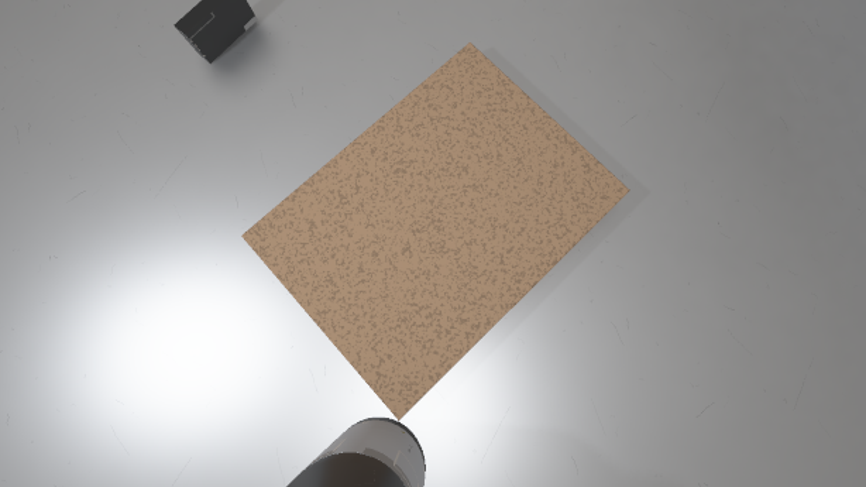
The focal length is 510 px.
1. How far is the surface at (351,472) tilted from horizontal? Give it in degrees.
63°.
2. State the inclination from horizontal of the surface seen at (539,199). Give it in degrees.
0°.
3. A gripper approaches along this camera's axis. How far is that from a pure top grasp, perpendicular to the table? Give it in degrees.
10°.
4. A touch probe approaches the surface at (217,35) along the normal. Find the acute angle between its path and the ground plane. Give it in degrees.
0°.
